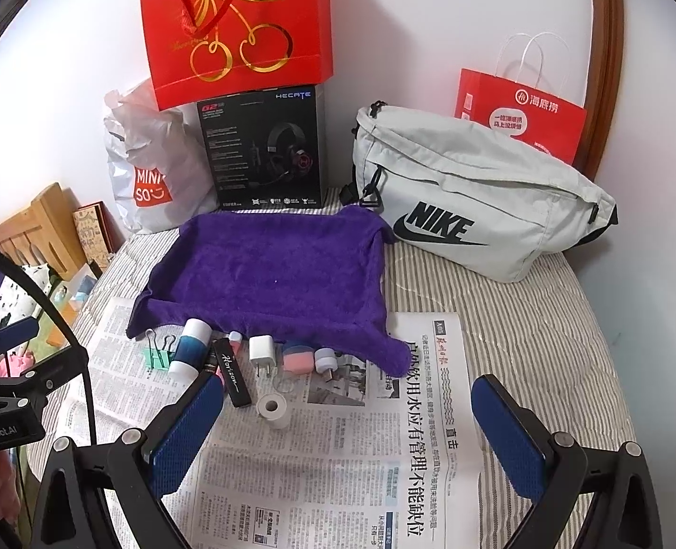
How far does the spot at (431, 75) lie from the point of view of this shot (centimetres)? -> 42.7 centimetres
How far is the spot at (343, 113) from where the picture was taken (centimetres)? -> 49.7 centimetres
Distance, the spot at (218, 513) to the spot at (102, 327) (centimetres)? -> 34.5 centimetres
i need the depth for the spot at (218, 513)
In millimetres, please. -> 189 millimetres
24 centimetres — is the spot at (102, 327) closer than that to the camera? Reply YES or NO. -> NO
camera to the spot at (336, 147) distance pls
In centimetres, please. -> 54.8 centimetres
